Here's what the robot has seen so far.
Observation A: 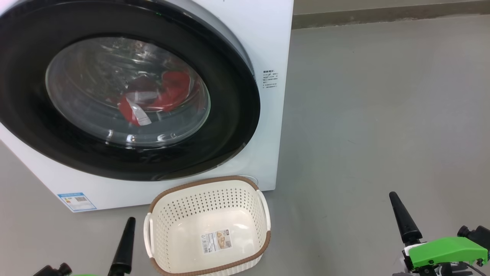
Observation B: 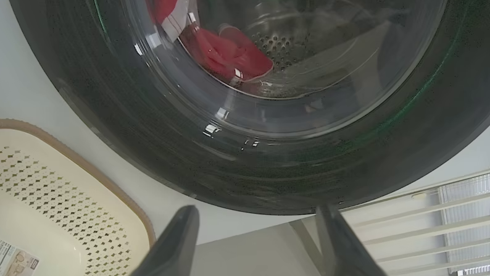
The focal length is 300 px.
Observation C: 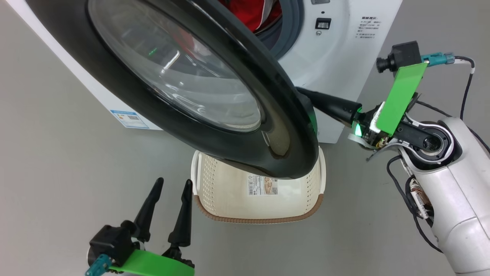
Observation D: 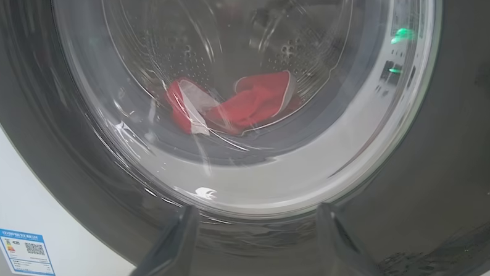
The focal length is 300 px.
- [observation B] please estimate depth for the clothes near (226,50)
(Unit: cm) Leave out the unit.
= 41.3
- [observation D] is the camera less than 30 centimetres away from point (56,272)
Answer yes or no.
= no
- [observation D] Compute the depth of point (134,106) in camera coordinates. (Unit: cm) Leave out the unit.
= 35.1
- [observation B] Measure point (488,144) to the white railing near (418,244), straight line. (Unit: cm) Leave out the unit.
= 138.0
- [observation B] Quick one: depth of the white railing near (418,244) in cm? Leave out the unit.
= 147.7
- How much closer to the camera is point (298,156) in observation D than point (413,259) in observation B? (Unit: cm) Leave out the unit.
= 114.3
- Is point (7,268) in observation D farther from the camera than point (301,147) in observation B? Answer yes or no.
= yes
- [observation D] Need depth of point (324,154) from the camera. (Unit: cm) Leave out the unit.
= 37.5
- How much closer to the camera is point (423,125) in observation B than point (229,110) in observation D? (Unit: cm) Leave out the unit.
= 10.7
